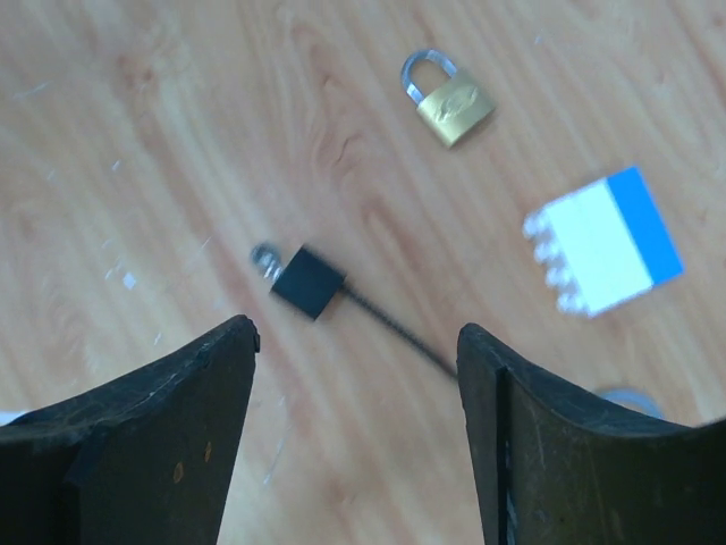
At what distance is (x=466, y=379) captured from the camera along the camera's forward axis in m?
0.13

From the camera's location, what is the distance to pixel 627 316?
288 millimetres

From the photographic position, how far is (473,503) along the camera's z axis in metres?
0.28

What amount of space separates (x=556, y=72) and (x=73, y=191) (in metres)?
0.30

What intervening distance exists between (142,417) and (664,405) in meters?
0.30

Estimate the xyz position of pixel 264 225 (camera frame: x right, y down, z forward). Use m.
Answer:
(-0.058, -0.028, 0.293)

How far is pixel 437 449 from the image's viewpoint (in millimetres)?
287

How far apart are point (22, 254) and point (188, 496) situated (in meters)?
0.27

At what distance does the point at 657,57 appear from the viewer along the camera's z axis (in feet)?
0.96

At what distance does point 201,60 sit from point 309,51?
0.07 meters

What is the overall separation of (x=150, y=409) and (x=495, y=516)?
0.07 metres

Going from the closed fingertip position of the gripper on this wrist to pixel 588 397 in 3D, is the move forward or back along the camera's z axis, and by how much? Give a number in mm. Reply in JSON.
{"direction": "back", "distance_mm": 64}

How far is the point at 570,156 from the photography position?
0.958ft

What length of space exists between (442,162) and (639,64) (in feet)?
0.45

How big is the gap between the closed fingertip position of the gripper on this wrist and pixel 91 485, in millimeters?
91

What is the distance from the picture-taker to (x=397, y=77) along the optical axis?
296 millimetres

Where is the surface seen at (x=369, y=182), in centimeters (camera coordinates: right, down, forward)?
(0.4, -5.4, 29.3)

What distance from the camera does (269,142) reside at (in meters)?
0.29

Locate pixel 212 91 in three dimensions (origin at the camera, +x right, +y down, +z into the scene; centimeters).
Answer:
(-9.1, -11.0, 29.7)

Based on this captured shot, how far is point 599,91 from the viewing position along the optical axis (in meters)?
0.29

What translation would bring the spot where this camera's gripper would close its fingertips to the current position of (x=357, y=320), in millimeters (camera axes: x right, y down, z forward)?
(0, 11, 141)

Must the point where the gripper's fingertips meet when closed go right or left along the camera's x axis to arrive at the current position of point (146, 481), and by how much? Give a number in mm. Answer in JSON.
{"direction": "left", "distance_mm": 34}
